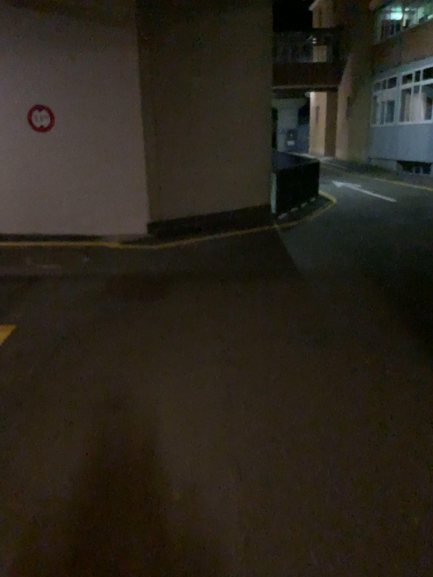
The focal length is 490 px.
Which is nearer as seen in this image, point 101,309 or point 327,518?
point 327,518

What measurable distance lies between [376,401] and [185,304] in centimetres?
220

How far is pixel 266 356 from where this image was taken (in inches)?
136

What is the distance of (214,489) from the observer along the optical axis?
2141 millimetres

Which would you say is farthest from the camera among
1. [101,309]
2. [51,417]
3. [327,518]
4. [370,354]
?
[101,309]

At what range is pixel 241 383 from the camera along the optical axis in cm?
308

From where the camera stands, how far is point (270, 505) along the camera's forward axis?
205 cm

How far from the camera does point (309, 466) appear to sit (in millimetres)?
2283

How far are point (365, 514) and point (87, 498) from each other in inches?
46.0

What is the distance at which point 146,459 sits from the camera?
2.34m

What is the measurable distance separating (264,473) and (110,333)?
2.03 metres

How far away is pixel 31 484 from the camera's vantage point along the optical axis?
219 cm

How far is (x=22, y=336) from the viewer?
3.85 m

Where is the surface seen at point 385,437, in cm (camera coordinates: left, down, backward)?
(-87, 79, -248)

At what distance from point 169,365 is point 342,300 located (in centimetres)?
198

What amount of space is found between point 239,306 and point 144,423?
2.03 metres

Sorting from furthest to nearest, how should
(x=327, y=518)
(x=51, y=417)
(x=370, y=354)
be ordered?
(x=370, y=354), (x=51, y=417), (x=327, y=518)

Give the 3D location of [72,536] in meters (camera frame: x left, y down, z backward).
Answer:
(0.56, 0.99, -1.89)

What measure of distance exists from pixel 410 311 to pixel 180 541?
122 inches

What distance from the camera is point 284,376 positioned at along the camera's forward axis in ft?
10.3

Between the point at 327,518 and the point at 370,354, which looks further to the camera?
the point at 370,354

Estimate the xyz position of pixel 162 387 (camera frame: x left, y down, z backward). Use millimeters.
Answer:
(333, 661, -3039)

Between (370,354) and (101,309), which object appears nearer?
(370,354)
